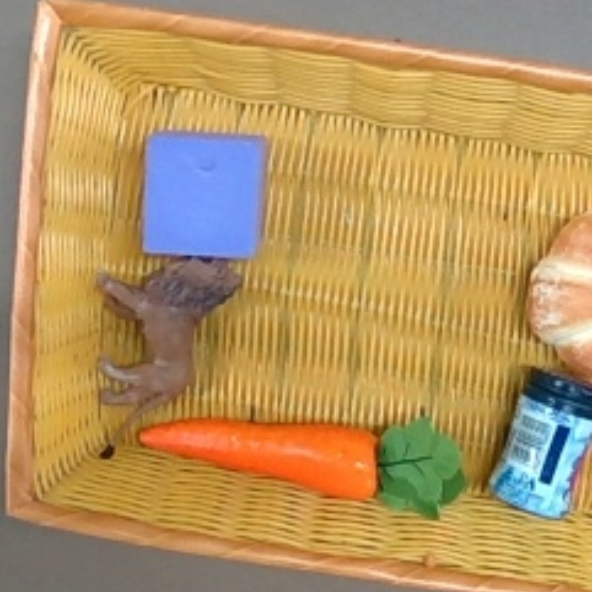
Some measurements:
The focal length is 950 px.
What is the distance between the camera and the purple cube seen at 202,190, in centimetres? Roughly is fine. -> 50
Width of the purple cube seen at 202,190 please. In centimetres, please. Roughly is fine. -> 6
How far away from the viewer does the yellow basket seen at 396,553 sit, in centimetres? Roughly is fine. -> 53
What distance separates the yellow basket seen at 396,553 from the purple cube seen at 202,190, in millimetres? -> 226
